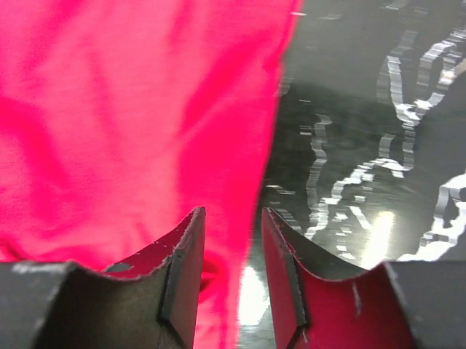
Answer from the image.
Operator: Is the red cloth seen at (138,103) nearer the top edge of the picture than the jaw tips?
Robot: yes
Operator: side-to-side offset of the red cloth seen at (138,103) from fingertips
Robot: 5.6 cm to the left
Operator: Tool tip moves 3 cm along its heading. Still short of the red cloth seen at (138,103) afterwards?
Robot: yes
